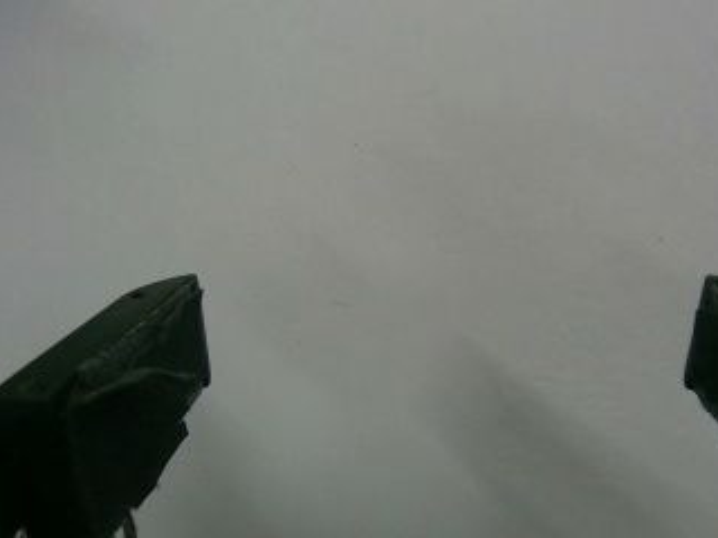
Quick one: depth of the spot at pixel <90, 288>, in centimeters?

18.3 centimeters

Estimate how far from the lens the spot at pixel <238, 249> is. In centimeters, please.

18.0 centimeters

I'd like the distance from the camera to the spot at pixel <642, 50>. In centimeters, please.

18.9 centimeters

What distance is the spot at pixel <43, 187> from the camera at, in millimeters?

209 millimeters

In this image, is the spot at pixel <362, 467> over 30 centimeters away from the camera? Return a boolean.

False

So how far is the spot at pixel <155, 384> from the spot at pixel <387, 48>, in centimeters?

18.4 centimeters

